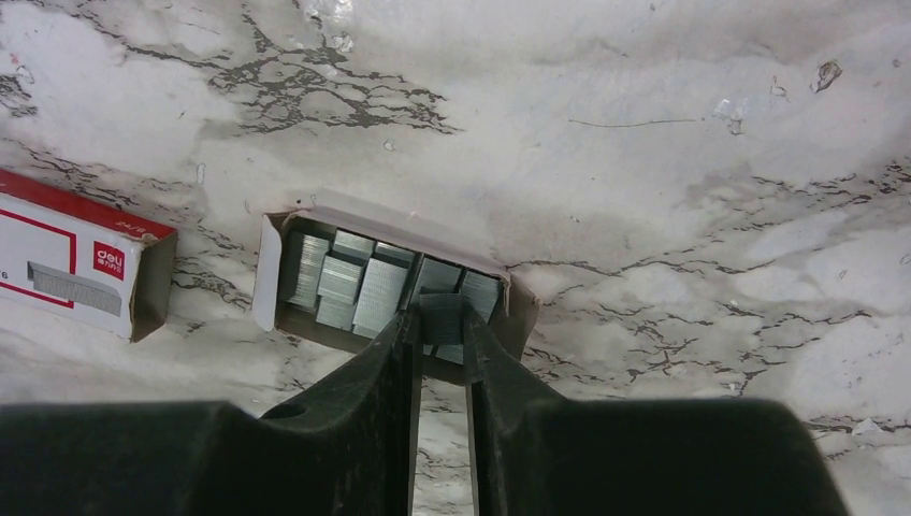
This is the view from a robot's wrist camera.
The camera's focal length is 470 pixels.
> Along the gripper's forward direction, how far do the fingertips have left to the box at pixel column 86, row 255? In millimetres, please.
About 7 millimetres
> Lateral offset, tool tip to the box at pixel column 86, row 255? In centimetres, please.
Left: 10.4 centimetres
